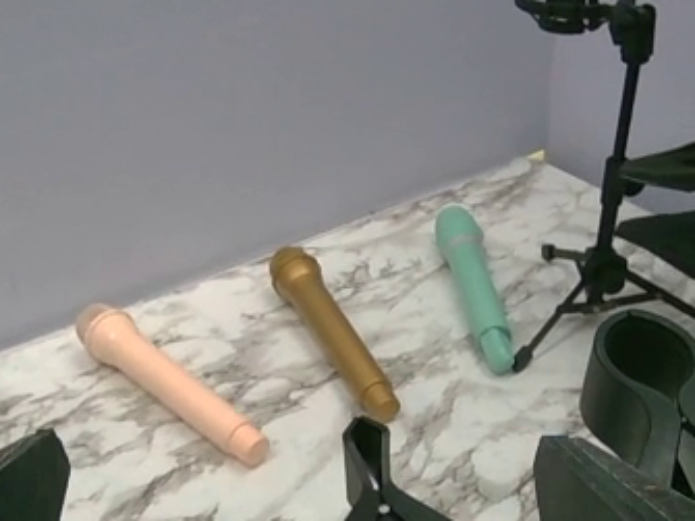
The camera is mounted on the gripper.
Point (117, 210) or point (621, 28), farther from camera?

point (117, 210)

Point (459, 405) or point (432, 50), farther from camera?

point (432, 50)

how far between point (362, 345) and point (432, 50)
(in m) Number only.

0.378

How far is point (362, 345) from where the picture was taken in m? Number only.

0.690

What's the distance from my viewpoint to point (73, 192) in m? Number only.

0.740

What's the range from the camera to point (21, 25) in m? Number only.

0.662

